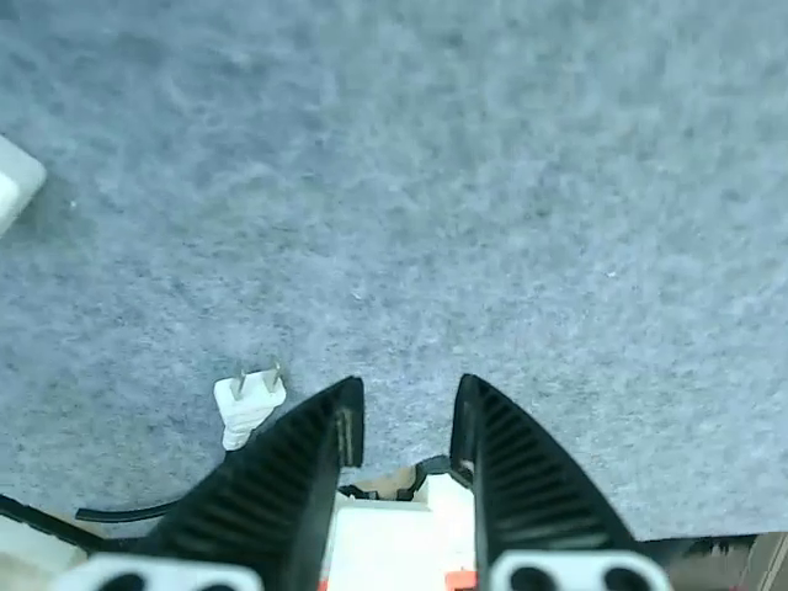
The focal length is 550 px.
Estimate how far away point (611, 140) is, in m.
0.14
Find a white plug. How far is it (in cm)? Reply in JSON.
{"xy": [248, 397], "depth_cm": 20.2}
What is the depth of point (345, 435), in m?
0.12
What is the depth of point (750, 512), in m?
0.27
